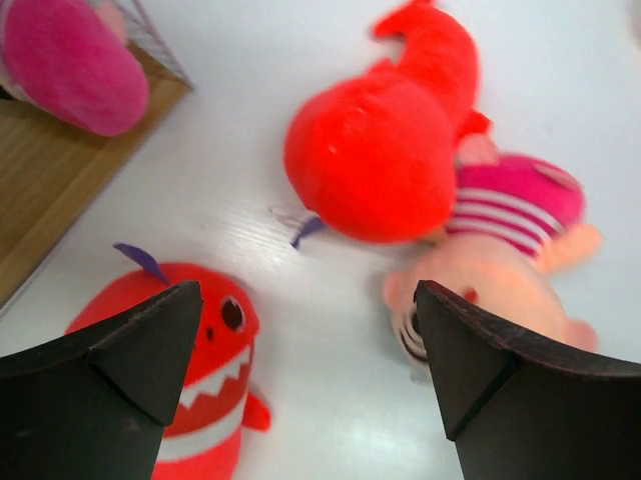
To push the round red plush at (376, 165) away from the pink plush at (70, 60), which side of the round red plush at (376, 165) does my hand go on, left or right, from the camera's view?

left

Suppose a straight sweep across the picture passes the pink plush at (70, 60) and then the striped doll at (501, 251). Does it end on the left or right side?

right

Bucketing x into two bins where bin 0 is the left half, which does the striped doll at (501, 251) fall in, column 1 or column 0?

column 1

